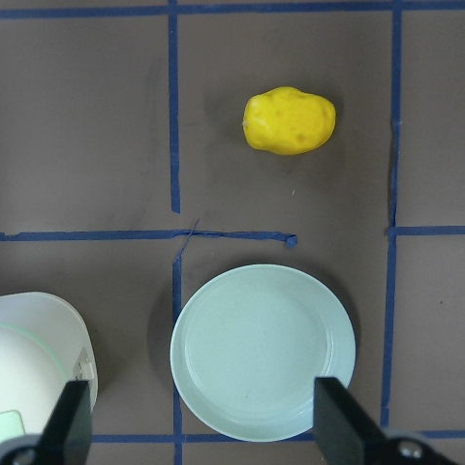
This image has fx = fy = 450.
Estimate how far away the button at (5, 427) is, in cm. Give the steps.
Actual size ≈ 2.0 cm
Opposite edges: (1, 412), (8, 439)
Size in the image = sqrt((8 - 1)^2 + (439 - 412)^2) = 28 px
Depth = focal length * actual size / size in the image = 450 * 2.0 / 28 = 32.1 cm
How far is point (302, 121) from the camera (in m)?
0.428
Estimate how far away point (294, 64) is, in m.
0.475
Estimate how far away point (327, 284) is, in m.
0.500
